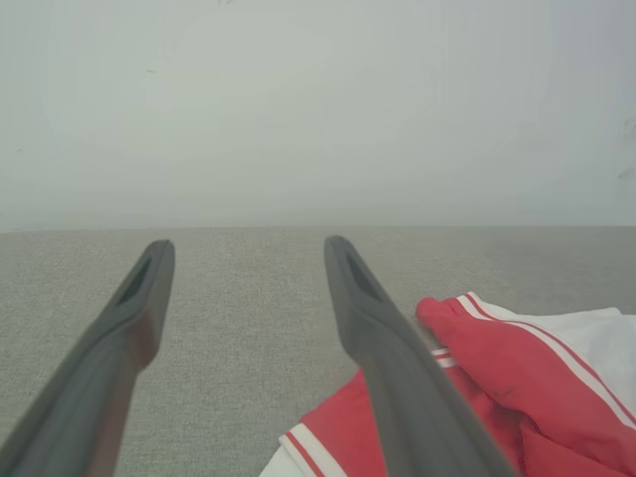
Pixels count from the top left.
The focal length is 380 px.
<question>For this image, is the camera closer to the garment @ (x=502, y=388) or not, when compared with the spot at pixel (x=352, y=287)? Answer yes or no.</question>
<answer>No.</answer>
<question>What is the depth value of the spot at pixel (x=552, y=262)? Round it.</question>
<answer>46 centimetres.</answer>
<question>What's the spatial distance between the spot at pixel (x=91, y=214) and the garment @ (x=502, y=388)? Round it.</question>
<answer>61 centimetres.</answer>
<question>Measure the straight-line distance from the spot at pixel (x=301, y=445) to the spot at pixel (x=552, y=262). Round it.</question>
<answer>37 centimetres.</answer>
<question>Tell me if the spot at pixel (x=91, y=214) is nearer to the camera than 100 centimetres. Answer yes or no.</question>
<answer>Yes.</answer>
